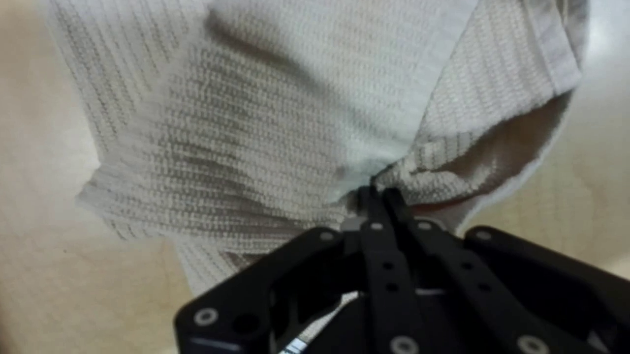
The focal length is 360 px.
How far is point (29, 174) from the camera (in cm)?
18.3
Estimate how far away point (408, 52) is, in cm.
15.4
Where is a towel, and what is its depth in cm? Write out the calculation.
Location: (267, 102)
Opposite edges: (96, 147), (549, 147)
Size in pixels = 549 − 96 = 453 px
Real size ≈ 20.9 cm
Depth = focal length × real size ÷ size in pixels = 360 × 20.9 ÷ 453 = 16.6 cm
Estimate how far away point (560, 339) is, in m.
0.07
